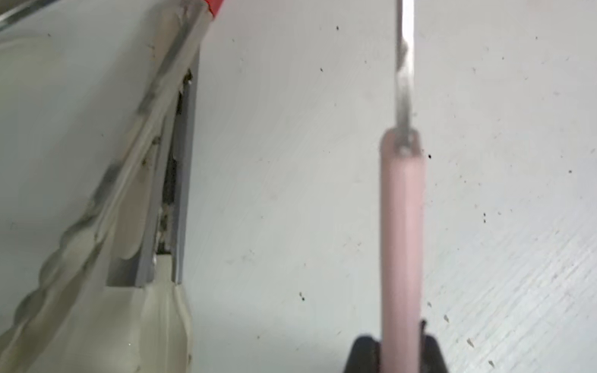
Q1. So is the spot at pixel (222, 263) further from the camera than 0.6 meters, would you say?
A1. nope

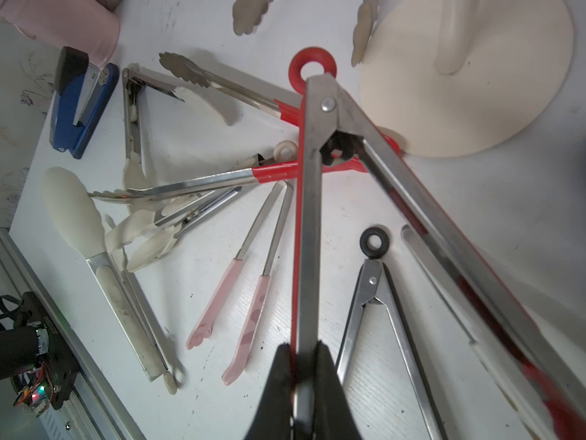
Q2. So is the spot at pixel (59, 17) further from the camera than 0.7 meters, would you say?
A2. nope

